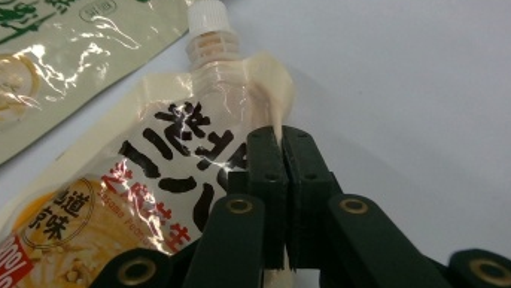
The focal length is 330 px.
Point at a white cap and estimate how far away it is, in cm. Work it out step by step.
Position in the image: (207, 20)
Edges: (188, 20), (225, 14)
Apparent size = √((225 − 188)² + (20 − 14)²) = 37 px
Physical size ≈ 1.4 cm
Distance from the camera = focal length × physical size ÷ apparent size = 330 × 1.4 ÷ 37 = 12.5 cm
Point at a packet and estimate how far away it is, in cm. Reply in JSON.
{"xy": [52, 21], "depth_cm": 14.4}
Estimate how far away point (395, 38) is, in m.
0.150
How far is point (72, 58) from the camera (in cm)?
14.0
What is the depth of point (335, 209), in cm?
6.8
